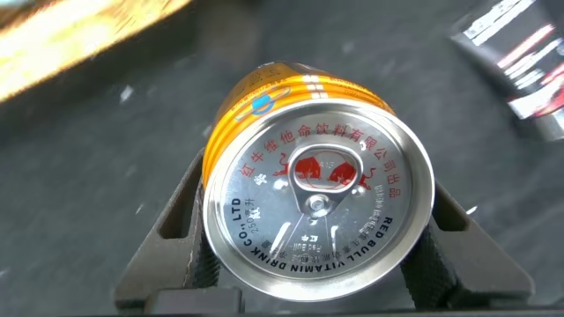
Is the breadth of the can at pixel x=318, y=180 smaller than 0.05 metres? no
What's the camera depth reading for the can at pixel x=318, y=180 in meters? Reply in plain English. The can at pixel x=318, y=180 lies at roughly 0.079 metres from the camera.
